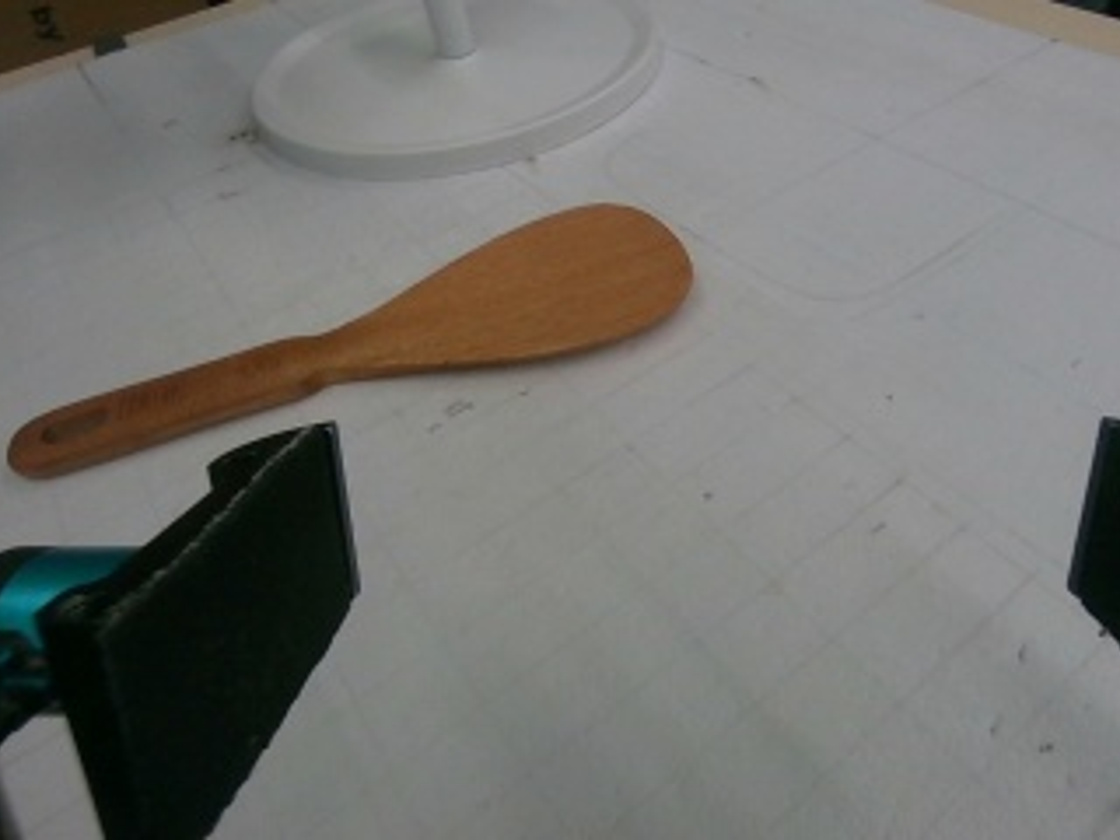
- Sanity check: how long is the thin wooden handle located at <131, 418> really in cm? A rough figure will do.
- 9 cm
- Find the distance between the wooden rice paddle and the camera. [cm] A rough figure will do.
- 26 cm
